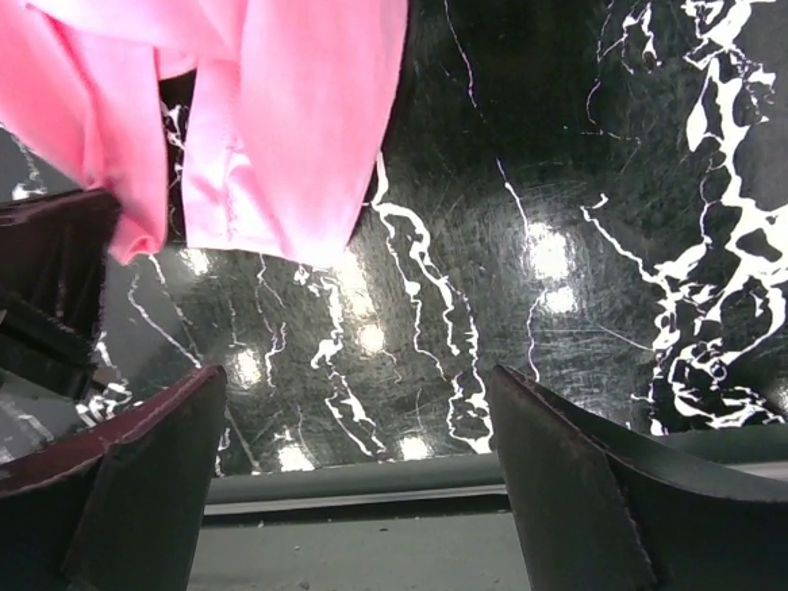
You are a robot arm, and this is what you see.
Input: Is the pink cloth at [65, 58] to the gripper's left or to its right?
Output: Left.
Input: How far from the camera would you say the pink cloth is?
Output: 21.7 centimeters.
